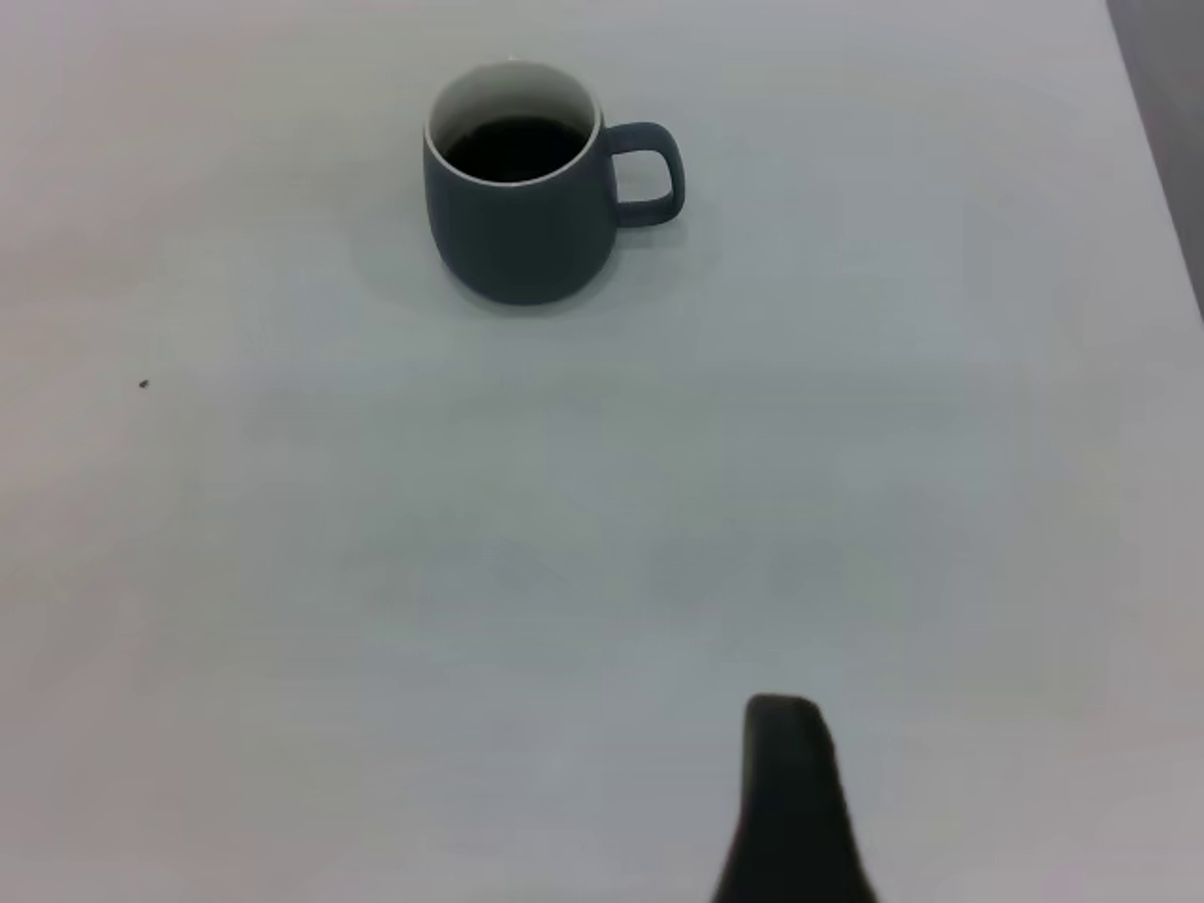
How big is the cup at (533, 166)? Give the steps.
Actual span: about 11.1 cm
Endpoints: (463, 75), (605, 261)
Apparent span = sqrt((605 - 463)^2 + (261 - 75)^2) = 234 px
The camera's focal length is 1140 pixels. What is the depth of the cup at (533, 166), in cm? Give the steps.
Distance from the camera = focal length * actual span / apparent span = 1140 * 11.1 / 234 = 54.1 cm
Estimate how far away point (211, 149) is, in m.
0.634
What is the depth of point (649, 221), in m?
0.601
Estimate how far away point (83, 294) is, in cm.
58.4
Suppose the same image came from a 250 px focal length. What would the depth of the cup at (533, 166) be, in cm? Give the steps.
Distance from the camera = focal length * actual span / apparent span = 250 * 11.1 / 234 = 11.9 cm
